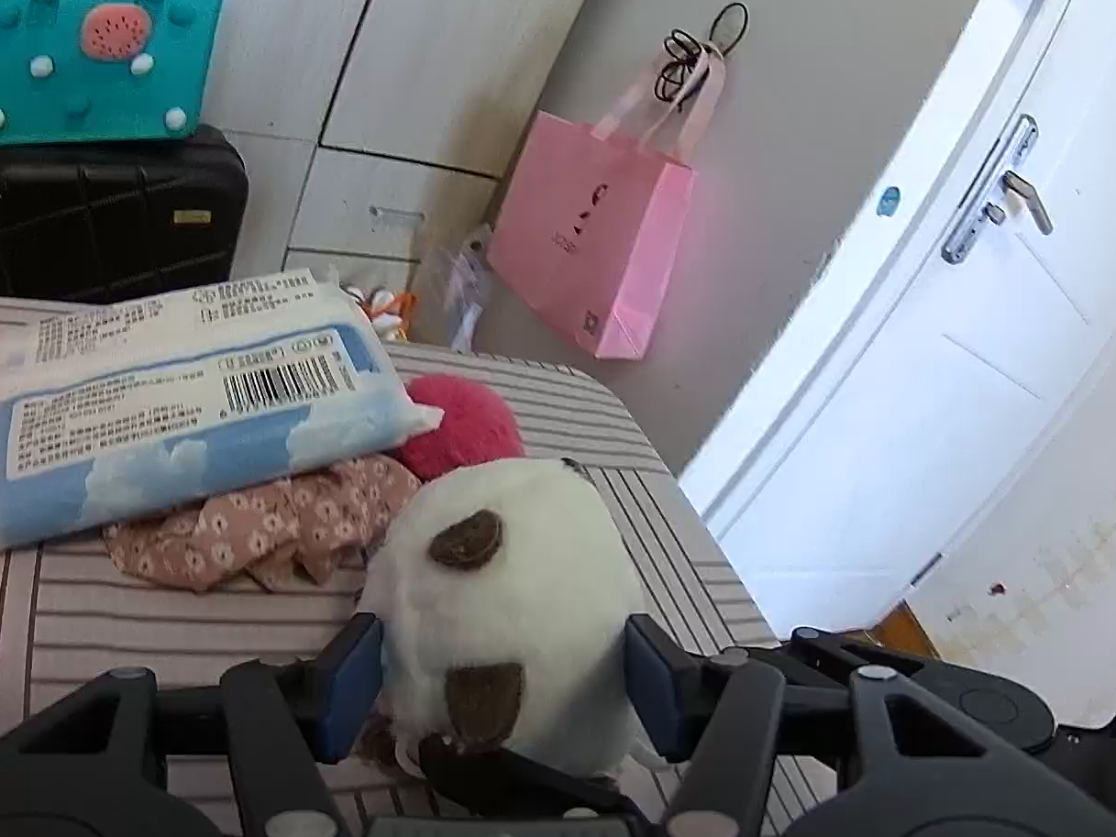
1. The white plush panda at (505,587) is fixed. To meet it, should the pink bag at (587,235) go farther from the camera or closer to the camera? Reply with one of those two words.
closer
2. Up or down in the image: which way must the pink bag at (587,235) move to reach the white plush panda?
down
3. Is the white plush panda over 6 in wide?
No
